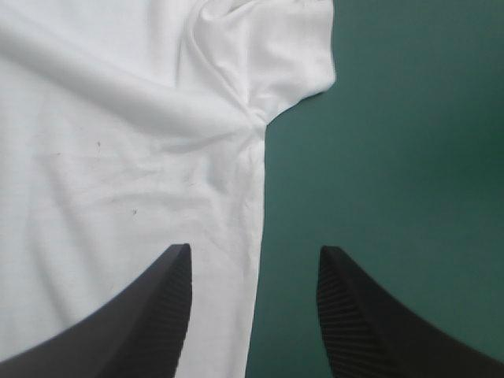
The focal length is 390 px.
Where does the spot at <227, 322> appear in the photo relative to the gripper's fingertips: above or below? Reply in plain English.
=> In the photo, the spot at <227, 322> is below the gripper's fingertips.
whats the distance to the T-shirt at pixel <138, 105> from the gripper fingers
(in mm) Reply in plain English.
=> Straight-line range from the fingertips to the T-shirt at pixel <138, 105>: 190 mm.
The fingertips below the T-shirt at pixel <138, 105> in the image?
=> Yes.
